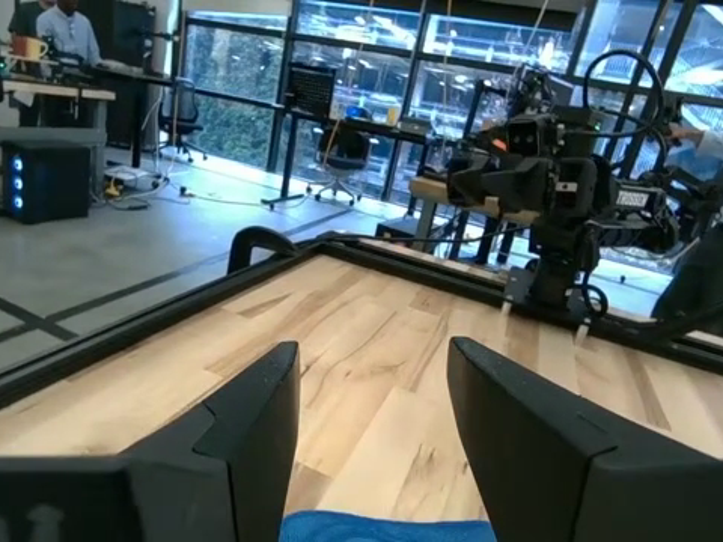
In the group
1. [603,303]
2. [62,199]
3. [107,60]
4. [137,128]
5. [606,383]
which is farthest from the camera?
[137,128]

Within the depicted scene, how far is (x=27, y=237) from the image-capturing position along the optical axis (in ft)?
9.478

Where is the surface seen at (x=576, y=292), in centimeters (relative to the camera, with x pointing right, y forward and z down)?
(33.6, 78.8, 3.4)

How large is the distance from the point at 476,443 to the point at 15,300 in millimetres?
2618

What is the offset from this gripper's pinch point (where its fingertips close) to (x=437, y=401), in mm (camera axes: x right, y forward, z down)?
(70, 360, 104)

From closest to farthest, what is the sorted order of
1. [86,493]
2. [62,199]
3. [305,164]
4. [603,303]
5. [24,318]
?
[86,493] < [603,303] < [24,318] < [62,199] < [305,164]

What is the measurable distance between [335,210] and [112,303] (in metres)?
3.141

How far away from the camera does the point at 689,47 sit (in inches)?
159.60

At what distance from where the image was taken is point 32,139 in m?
3.101

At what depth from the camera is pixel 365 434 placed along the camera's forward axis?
397 millimetres

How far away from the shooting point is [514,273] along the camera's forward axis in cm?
81.6

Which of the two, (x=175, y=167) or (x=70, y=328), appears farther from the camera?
(x=175, y=167)

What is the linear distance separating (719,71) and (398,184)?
9.114ft

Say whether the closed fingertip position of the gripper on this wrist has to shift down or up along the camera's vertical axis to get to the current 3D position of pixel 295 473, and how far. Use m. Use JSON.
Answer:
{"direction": "down", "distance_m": 0.122}

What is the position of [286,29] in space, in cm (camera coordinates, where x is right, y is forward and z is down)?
(-77.7, 501.9, -250.9)

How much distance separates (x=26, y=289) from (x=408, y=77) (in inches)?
149.82

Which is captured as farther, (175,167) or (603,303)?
(175,167)

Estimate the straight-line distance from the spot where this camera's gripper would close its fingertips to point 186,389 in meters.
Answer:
0.337

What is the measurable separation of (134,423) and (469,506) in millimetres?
249

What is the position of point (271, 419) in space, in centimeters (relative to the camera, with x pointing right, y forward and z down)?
(-1.4, 7.6, 2.3)

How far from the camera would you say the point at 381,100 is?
191.30 inches

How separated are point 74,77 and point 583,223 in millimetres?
3852

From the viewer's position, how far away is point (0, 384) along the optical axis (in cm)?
33.6

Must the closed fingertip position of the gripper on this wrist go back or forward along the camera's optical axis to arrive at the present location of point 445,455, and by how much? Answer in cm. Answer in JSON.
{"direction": "forward", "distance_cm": 28.5}

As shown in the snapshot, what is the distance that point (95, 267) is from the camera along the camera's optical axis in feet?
8.773

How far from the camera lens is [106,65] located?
372.7 cm

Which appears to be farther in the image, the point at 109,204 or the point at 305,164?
the point at 305,164
